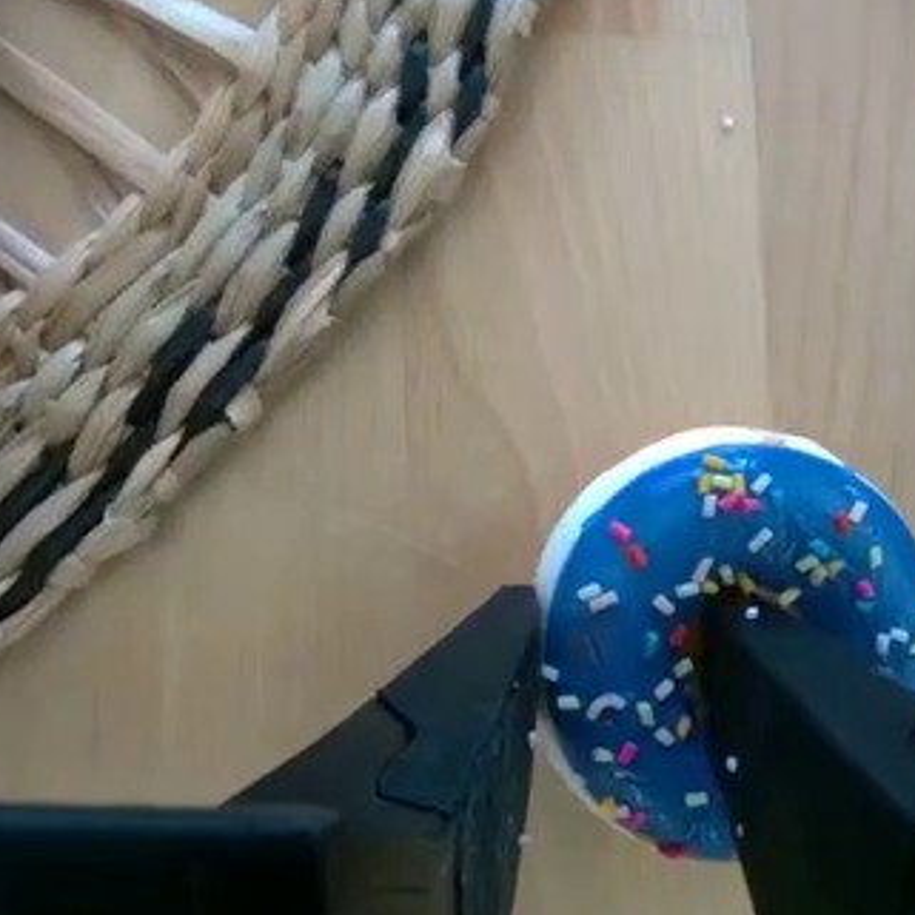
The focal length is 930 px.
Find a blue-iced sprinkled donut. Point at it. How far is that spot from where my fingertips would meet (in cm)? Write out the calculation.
Where the fingertips would meet: at (595, 630), depth ≈ 11.0 cm
Blue-iced sprinkled donut: at (733, 505), depth ≈ 9.4 cm
Ahead = object depth − fingertip depth = 9.4 − 11.0 = -1.6 cm
Right of the fingertips ≈ 1.3 cm
Down from the fingertips ≈ -1.5 cm
Straight-line distance = √(ahead² + right² + down²) = √((-1.6)² + 1.3² + (-1.5)²) = 2.5 cm
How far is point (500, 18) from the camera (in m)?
0.112
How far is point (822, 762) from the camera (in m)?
0.067
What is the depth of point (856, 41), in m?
0.122
